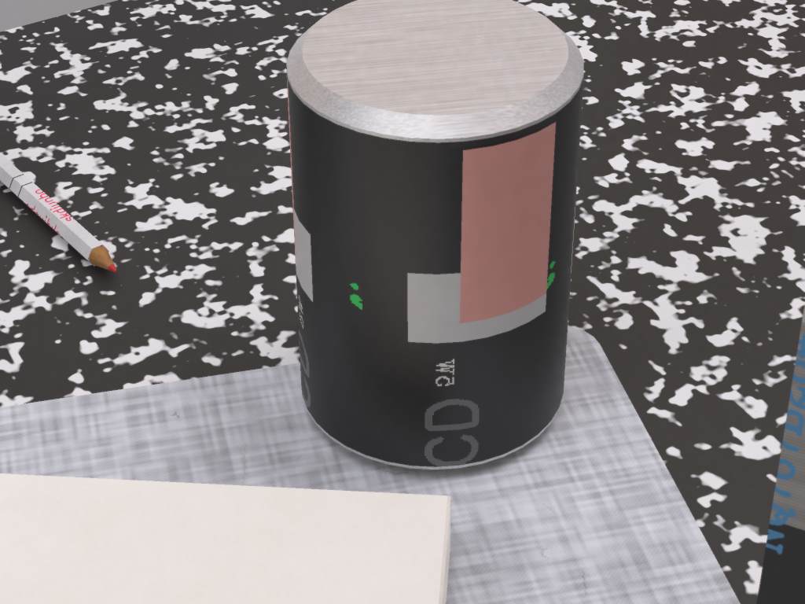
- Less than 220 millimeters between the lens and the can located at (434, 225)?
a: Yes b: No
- b
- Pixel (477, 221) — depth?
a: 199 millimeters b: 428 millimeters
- b
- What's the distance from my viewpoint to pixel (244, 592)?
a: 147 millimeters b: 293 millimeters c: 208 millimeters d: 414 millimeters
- d
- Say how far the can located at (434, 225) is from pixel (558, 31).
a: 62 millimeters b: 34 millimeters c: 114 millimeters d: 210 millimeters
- a
